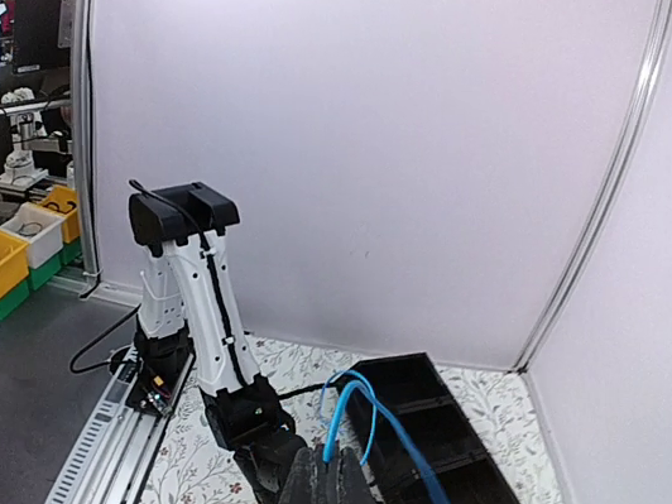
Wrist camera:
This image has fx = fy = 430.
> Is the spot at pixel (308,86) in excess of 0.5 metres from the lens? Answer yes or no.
Yes
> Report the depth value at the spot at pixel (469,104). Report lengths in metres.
It's about 0.679 metres away.
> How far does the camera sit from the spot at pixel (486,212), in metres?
Estimated at 0.778 metres.
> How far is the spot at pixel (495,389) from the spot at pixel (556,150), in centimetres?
My estimate is 50.4 centimetres.
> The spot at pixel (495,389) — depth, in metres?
Estimated at 0.853 metres.
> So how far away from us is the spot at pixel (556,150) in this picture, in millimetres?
That's 706 millimetres.
